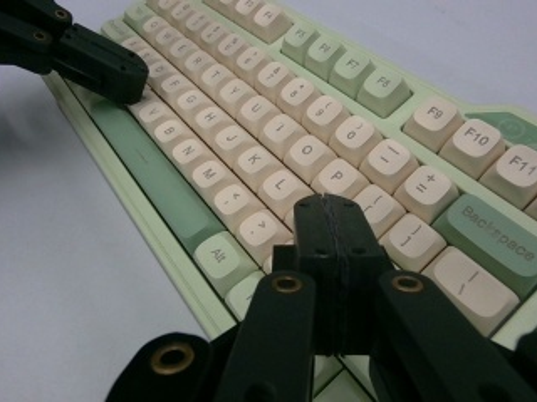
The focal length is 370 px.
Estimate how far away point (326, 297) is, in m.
0.075
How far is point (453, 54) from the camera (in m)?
0.214
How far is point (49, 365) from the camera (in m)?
0.157
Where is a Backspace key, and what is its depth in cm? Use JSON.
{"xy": [494, 240], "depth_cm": 11.7}
